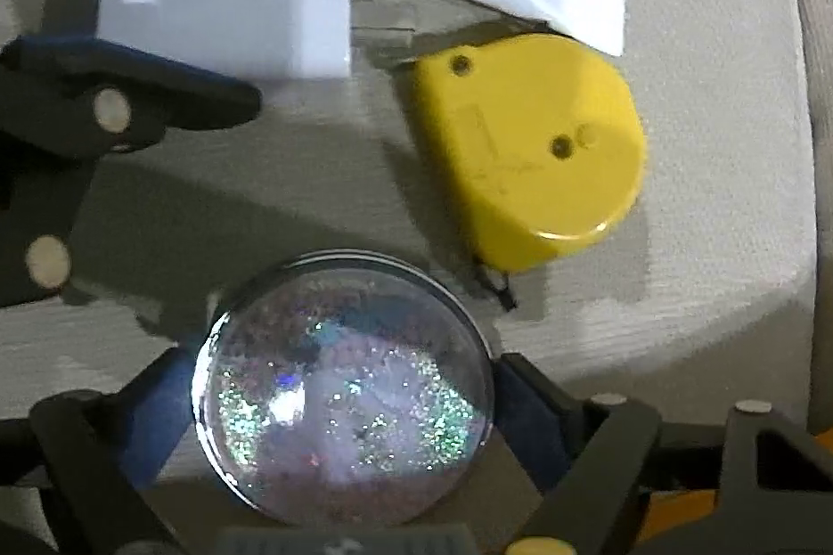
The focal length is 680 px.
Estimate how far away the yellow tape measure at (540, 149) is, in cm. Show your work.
True span: about 5.4 cm
Endpoints: (501, 40), (577, 251)
Apparent span = sqrt((577 - 501)^2 + (251 - 40)^2) = 224 px
Depth = focal length * true span / apparent span = 680 * 5.4 / 224 = 16.4 cm
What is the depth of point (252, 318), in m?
0.124
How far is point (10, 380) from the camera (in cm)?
17.0
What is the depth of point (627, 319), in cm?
18.0
